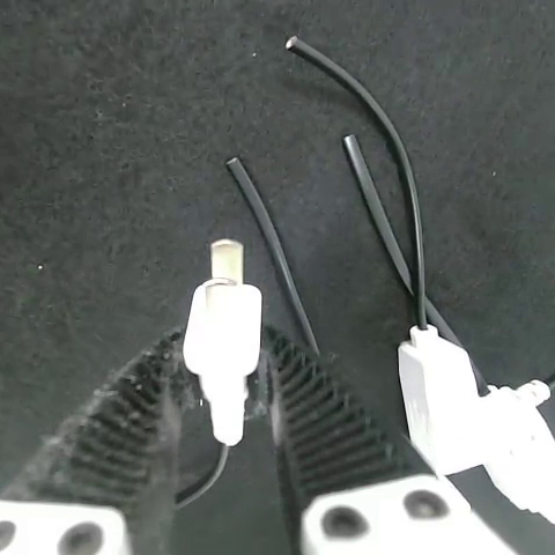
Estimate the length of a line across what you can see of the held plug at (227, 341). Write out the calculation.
True span ≈ 1.7 cm
Edge pixels: (185, 337), (261, 346)
Span in pixels = √((261 − 185)² + (346 − 337)²) = 77 px
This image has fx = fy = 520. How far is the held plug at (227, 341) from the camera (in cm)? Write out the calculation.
Distance from the camera = focal length × true span / span in pixels = 520 × 1.7 / 77 = 11.5 cm
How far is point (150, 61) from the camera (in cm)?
17.2
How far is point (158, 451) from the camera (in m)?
0.09
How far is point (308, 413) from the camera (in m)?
0.10
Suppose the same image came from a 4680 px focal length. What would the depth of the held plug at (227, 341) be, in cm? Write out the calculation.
Distance from the camera = focal length × true span / span in pixels = 4680 × 1.7 / 77 = 103.3 cm
